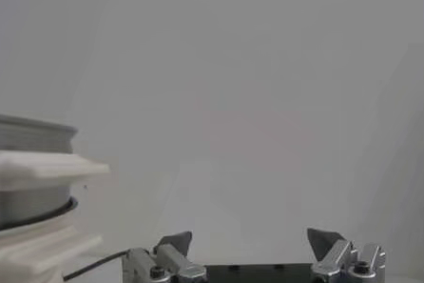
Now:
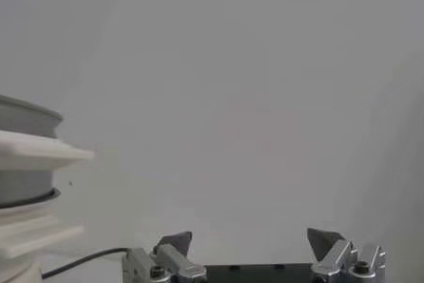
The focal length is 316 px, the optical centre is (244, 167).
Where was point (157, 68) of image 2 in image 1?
[166, 70]
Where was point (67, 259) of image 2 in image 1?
[86, 260]
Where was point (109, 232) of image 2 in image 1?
[125, 233]
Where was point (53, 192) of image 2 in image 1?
[71, 202]
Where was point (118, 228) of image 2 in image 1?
[133, 228]
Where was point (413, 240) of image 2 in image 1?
out of view
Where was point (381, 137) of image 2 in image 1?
[392, 133]
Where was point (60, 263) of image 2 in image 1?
[79, 264]
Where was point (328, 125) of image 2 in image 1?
[338, 122]
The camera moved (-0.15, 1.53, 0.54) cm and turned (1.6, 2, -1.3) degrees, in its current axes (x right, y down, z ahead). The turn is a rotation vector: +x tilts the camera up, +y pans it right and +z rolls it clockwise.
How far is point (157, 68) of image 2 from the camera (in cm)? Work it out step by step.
Same point in image 1: (166, 70)
Lens distortion: small
Corrected for the turn = (166, 70) rotated by (-1.6, -2, 1.3) degrees = (157, 77)
Shift in y = 77 − 68 = 9 px, too small to triangulate
Depth by eye ≈ 57.0 cm
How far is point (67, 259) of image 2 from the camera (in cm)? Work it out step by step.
Same point in image 1: (86, 260)
Lens distortion: small
Corrected for the turn = (86, 260) rotated by (-1.6, -2, 1.3) degrees = (68, 268)
Shift in y = 268 − 259 = 9 px, too small to triangulate
Depth by eye ≈ 54.0 cm
